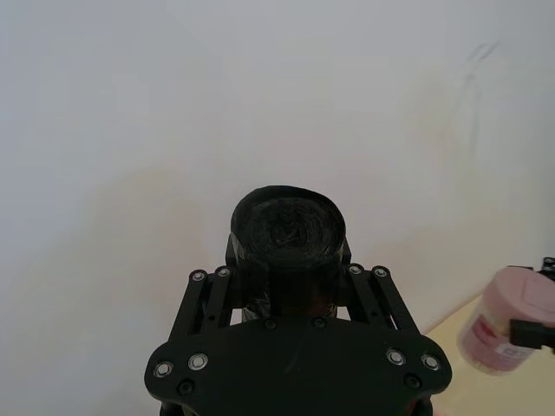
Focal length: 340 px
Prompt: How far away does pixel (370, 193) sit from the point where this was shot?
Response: approx. 38.5 centimetres

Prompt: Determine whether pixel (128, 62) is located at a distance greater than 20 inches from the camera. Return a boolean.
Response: false

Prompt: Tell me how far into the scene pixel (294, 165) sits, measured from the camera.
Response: approx. 32.3 centimetres

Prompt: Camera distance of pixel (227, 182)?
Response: approx. 29.0 centimetres

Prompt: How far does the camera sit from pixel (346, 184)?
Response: approx. 36.2 centimetres

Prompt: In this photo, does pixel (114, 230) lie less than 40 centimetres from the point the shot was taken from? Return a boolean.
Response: true

